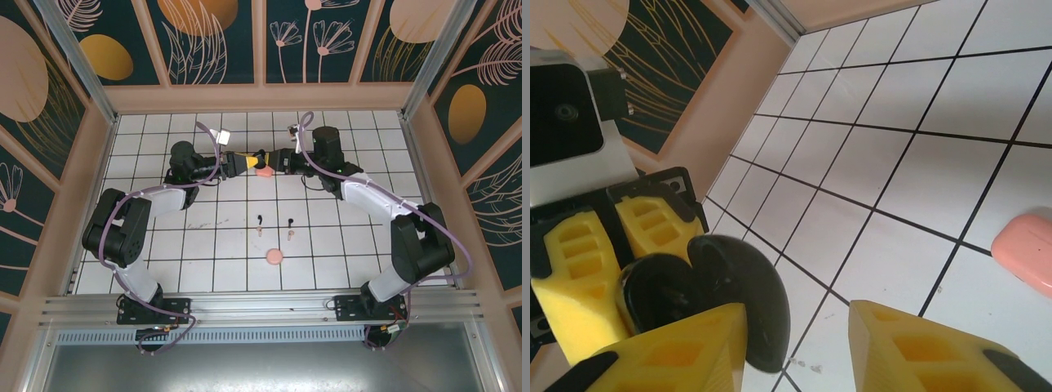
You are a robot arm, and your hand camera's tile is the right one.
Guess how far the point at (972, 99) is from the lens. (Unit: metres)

0.328 metres

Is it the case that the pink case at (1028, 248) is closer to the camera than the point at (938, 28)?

yes

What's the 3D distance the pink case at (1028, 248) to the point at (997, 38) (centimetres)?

24.2 centimetres

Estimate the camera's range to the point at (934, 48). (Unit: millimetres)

396 millimetres

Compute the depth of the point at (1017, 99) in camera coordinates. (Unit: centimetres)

29.3 centimetres

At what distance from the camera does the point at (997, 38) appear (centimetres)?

33.9 centimetres

